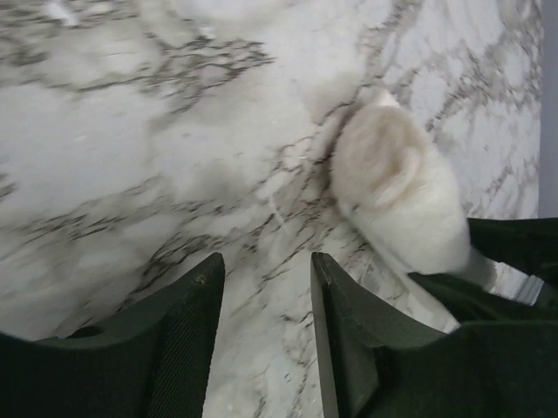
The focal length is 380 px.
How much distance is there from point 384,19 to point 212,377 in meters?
0.239

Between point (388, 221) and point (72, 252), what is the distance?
5.84 inches

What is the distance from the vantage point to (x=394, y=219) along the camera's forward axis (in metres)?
0.200

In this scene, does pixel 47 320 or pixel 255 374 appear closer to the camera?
pixel 47 320

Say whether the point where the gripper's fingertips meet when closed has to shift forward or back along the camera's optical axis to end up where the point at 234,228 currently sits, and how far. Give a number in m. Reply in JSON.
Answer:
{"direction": "forward", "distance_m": 0.028}

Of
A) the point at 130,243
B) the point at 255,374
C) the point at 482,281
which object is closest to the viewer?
the point at 130,243

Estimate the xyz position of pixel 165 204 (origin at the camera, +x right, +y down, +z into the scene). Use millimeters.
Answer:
(-45, -2, 152)

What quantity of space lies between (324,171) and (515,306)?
0.413 feet

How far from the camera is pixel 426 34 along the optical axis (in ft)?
0.957

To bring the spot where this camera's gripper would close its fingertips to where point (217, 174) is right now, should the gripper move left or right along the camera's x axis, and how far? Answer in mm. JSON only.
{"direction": "left", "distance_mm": 22}

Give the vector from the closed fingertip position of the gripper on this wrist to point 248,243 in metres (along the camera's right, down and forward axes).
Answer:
(-0.010, -0.004, 0.035)

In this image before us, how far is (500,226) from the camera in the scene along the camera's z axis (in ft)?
0.741

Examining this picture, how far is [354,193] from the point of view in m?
0.204

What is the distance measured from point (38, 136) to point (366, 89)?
0.614 ft

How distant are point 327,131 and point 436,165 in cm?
6.3

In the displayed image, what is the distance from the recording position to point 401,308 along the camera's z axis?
0.999ft

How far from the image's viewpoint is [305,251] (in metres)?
0.214

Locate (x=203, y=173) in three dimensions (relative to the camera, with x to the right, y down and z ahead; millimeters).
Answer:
(-32, -15, 163)

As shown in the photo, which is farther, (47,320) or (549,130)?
(549,130)

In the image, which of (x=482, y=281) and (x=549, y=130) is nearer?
(x=482, y=281)

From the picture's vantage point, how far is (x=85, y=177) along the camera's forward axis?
13.0cm

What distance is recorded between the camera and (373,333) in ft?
0.232

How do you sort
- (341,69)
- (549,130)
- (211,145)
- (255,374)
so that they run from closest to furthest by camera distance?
(211,145)
(255,374)
(341,69)
(549,130)

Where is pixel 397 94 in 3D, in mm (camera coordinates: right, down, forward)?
(84, -82, 268)

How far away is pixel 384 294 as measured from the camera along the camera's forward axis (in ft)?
0.931

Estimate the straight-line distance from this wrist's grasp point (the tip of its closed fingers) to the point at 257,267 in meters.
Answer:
0.042

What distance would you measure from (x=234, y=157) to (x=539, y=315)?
0.170 meters
